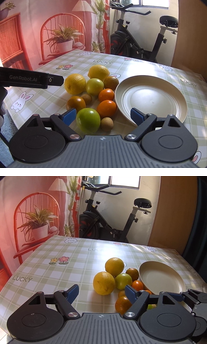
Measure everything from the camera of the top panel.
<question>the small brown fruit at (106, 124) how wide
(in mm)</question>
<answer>~24 mm</answer>
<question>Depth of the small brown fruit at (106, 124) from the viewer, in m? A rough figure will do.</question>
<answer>~0.16 m</answer>
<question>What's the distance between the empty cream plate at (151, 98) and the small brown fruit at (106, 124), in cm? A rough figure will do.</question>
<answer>~14 cm</answer>
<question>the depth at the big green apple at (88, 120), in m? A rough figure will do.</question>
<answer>~0.15 m</answer>
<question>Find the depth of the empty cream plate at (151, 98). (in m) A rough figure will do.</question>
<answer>~0.23 m</answer>
